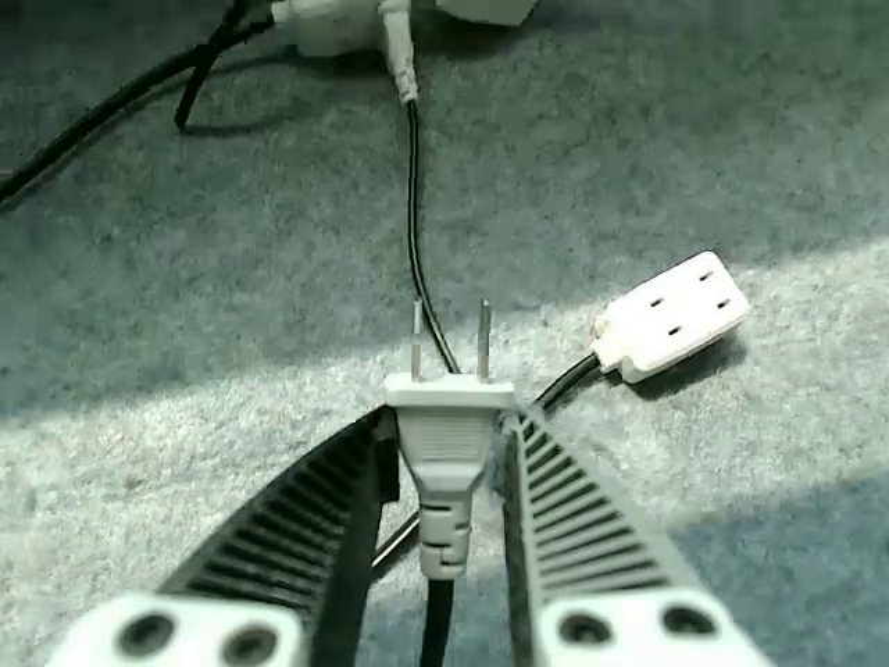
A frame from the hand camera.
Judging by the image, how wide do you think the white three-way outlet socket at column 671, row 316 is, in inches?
1.2 inches
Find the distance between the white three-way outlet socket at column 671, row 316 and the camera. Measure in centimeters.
22.9 centimeters
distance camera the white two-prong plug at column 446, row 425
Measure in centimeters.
11.9 centimeters
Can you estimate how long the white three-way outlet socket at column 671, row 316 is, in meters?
0.058 meters
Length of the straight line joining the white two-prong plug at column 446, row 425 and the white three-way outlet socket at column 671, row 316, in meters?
0.139 meters
